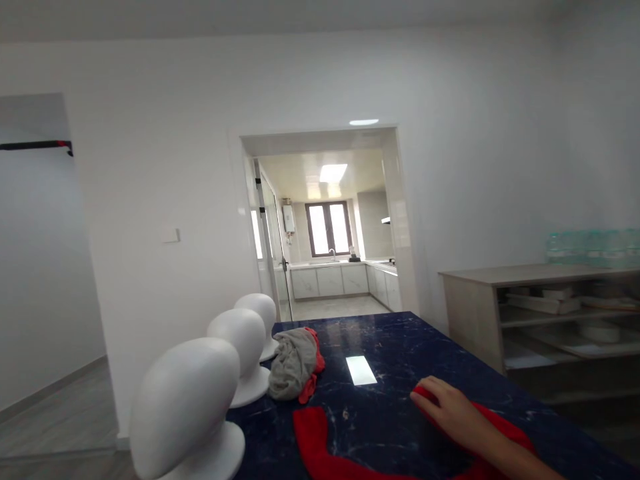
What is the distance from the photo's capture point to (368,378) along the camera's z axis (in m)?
3.00

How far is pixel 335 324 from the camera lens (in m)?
1.03

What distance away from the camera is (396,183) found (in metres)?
1.23

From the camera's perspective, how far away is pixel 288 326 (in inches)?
45.26

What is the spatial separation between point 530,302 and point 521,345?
0.32 metres

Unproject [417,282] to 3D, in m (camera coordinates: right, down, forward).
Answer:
(0.566, 0.331, 1.219)

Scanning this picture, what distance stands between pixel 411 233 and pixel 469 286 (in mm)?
426

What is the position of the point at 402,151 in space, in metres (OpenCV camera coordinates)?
(0.421, -0.598, 1.108)

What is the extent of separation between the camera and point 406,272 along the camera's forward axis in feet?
4.19

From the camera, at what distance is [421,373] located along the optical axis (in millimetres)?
601

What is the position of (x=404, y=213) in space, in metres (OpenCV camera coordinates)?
(0.463, -0.188, 1.171)

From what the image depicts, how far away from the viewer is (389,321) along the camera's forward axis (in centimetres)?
100.9

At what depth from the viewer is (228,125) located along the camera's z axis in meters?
1.03

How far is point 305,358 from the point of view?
25.72 inches

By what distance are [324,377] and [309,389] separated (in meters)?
0.08

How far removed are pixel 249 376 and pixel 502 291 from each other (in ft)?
4.64
